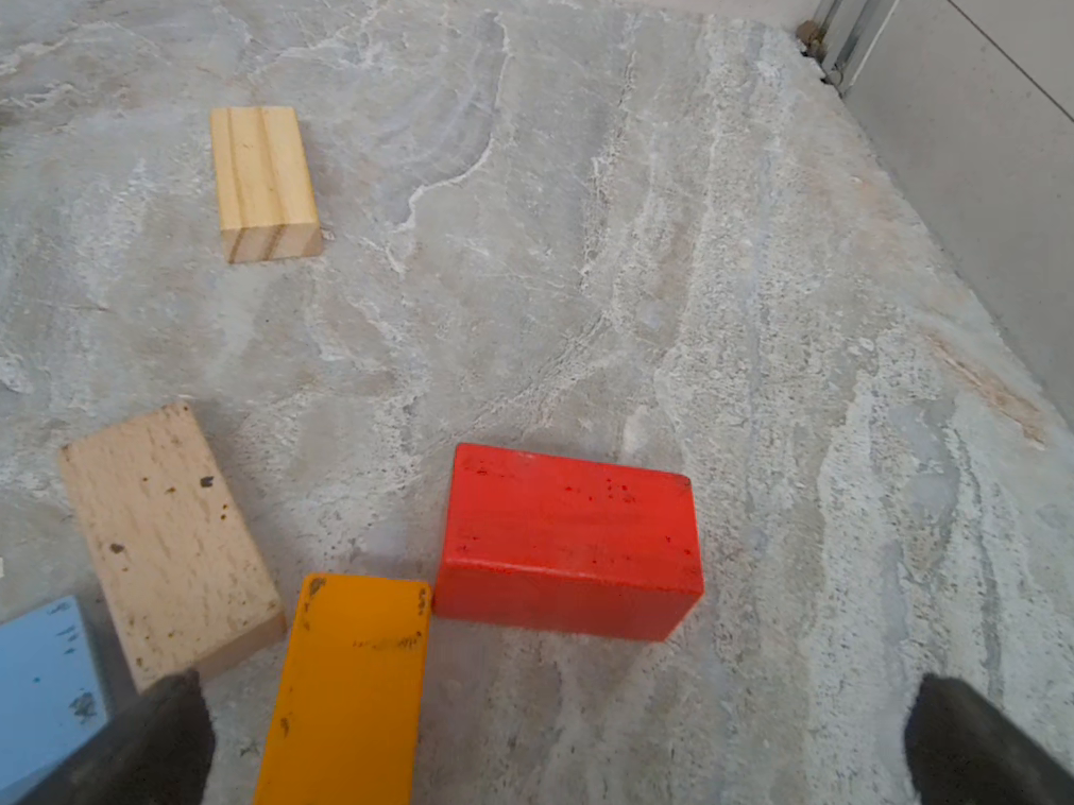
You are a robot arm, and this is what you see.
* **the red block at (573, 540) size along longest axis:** 60 mm.
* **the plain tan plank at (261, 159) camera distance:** 245 mm.
